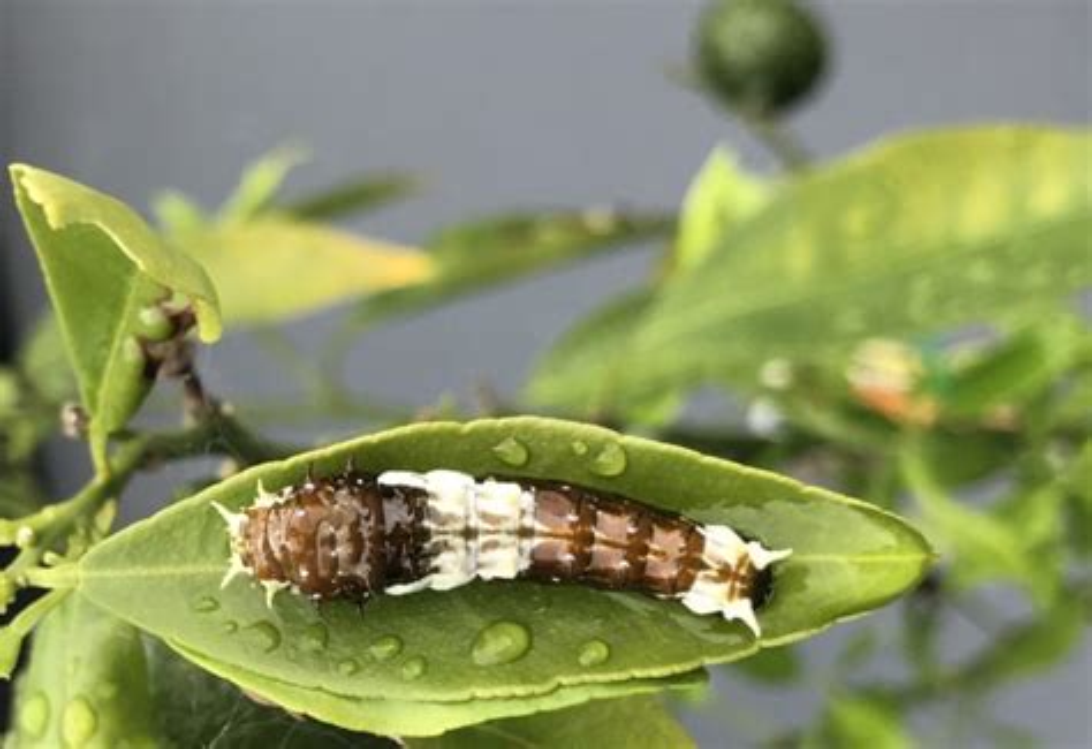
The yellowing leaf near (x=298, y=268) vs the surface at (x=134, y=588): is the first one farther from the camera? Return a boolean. True
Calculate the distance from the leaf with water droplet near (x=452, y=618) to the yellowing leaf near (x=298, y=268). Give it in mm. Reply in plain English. About 122 millimetres, straight-line.
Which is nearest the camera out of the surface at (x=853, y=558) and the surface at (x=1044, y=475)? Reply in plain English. the surface at (x=853, y=558)
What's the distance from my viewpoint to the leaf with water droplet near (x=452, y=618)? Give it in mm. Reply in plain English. 165 millimetres.
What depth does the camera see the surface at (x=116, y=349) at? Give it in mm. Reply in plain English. I'd estimate 175 millimetres.
